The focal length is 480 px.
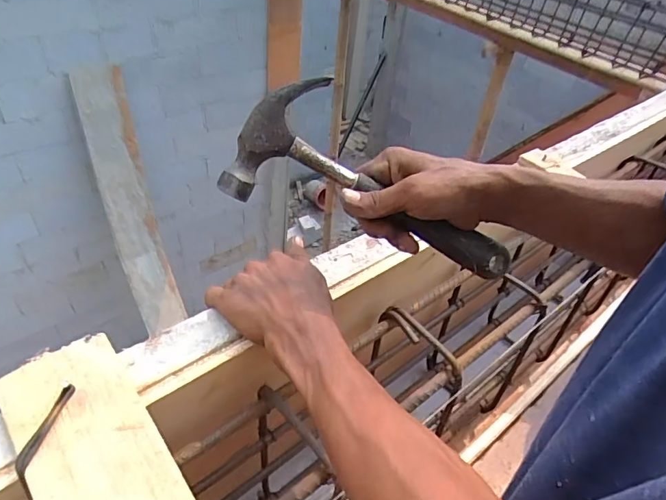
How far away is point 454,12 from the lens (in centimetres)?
206.9

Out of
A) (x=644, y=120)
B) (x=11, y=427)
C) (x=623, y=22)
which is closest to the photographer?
(x=11, y=427)

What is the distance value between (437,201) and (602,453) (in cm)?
19.1

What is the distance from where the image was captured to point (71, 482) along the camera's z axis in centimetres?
29.9

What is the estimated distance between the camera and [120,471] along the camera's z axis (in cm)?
30.7

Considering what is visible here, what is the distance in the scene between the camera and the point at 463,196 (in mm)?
361

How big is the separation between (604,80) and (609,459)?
6.437ft

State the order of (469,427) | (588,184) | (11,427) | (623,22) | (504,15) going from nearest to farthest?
(11,427), (588,184), (469,427), (623,22), (504,15)

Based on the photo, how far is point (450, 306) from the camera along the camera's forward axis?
0.65 meters

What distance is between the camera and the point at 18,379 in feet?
1.11

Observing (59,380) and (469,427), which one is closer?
(59,380)

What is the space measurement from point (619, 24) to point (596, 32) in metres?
0.07

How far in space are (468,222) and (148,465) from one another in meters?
0.29

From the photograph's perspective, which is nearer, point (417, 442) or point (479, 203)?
point (417, 442)

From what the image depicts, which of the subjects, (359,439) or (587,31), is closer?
(359,439)

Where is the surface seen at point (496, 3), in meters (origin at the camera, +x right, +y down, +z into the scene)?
(0.682, -1.025, 2.006)

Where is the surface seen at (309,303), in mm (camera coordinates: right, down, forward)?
(-19, 43, 387)

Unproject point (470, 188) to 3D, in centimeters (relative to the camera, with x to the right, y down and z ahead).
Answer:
(10.4, -4.6, 36.2)

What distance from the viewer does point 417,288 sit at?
573mm

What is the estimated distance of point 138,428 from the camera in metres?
0.33

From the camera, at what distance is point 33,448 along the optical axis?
0.31 m

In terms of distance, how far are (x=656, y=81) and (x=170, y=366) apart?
197.0 cm

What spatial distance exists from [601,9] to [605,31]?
2.98 inches
